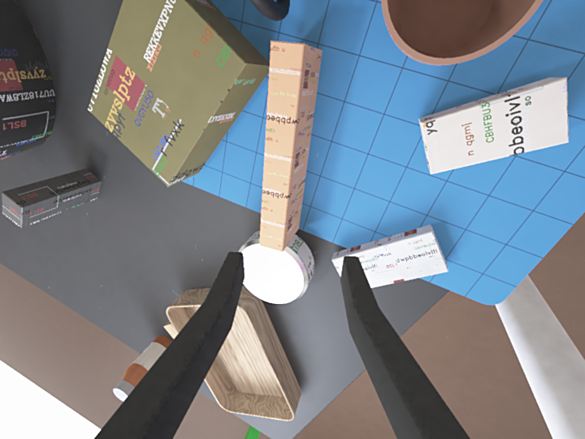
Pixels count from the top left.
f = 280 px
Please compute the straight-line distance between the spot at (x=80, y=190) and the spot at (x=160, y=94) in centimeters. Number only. 20.9
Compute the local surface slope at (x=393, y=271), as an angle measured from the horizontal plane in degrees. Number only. 0
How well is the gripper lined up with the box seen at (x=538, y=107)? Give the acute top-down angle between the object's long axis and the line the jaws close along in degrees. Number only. 23
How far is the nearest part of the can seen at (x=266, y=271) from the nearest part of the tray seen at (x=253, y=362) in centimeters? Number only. 2.7
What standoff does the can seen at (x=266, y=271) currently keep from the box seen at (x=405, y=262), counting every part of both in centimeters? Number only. 2.4
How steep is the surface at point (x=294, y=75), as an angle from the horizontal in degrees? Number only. 0
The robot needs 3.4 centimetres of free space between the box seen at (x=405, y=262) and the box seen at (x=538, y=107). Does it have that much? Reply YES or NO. YES
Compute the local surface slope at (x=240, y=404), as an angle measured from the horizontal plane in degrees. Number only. 90
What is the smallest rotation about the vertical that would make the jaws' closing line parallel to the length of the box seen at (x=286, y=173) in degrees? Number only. 85
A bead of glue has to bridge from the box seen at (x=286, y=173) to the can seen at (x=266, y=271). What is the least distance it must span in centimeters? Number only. 0.4
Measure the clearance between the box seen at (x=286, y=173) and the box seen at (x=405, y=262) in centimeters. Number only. 4.6
